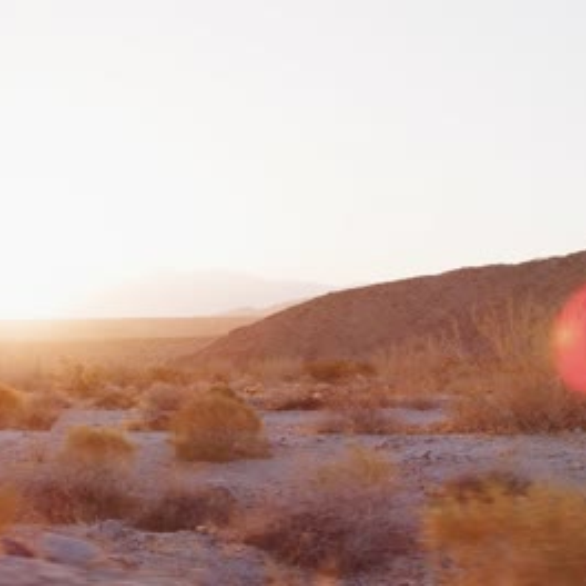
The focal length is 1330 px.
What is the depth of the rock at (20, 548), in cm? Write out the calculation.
Opposite edges: (1, 547), (36, 552)
Physical size ≈ 26.4 cm
Apparent size = √((36 - 1)² + (552 - 547)²) = 35 px
Distance from the camera = focal length × physical size / apparent size = 1330 × 26.4 / 35 = 1003.2 cm
